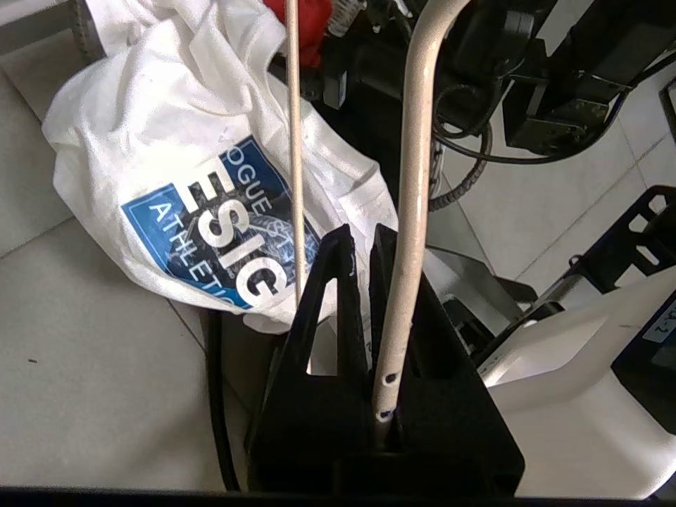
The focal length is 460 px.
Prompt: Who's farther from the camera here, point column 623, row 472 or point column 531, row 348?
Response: point column 531, row 348

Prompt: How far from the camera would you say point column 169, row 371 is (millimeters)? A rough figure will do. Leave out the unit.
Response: 755

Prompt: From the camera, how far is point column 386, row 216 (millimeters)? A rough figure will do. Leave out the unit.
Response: 517

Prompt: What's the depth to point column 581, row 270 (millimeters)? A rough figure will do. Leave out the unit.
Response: 653

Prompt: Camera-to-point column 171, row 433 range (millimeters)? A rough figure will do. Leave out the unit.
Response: 759

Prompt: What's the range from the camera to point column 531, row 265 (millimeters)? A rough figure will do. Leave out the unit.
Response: 1123

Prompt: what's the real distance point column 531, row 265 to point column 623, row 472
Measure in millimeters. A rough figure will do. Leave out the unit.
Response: 927

